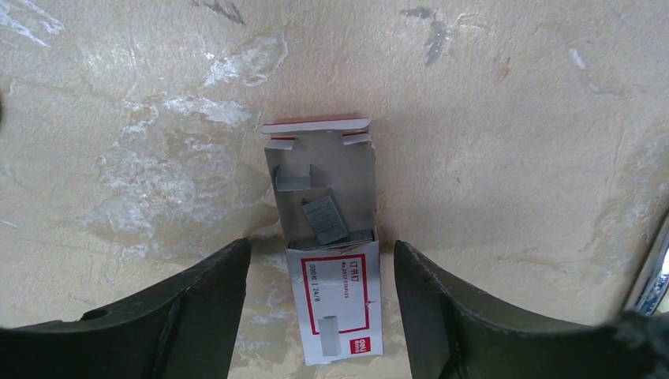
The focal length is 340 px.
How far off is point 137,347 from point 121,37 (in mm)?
102

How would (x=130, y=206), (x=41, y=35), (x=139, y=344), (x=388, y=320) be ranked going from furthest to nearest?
1. (x=388, y=320)
2. (x=130, y=206)
3. (x=41, y=35)
4. (x=139, y=344)

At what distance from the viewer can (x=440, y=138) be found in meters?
0.133

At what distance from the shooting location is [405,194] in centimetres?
14.3

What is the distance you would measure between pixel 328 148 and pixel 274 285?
0.073 m

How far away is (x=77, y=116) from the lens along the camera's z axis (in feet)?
0.405

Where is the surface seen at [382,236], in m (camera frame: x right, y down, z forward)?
(0.019, 0.020, 0.151)

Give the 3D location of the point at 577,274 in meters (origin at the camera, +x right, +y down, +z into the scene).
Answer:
(0.117, 0.040, 0.165)

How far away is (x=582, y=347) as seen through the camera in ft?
0.135

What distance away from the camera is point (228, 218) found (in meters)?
0.144

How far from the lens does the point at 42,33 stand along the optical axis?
0.112 metres

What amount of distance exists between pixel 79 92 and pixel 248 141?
0.200 ft

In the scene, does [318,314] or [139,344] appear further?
[318,314]

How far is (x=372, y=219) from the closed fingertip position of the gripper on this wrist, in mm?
26

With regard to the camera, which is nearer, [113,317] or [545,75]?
[113,317]

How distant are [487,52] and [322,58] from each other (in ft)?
0.194

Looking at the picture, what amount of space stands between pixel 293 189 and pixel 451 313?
75 mm

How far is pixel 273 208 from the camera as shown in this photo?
143 mm

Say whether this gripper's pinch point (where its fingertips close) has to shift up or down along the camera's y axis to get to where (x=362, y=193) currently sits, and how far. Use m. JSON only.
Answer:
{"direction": "up", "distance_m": 0.024}

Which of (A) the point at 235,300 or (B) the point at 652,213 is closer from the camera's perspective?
(A) the point at 235,300

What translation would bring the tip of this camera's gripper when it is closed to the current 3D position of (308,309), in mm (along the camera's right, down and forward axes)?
(-6, 28, 3)

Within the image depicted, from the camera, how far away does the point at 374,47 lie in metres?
0.118

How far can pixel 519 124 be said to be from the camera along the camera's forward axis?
5.20 inches

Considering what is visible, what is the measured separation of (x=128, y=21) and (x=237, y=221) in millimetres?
81

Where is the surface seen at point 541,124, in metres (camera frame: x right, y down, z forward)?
(0.079, -0.027, 0.132)

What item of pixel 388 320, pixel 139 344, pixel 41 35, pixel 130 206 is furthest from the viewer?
pixel 388 320

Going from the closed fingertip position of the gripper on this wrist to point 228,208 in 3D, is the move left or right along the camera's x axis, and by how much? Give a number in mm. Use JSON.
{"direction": "left", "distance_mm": 39}
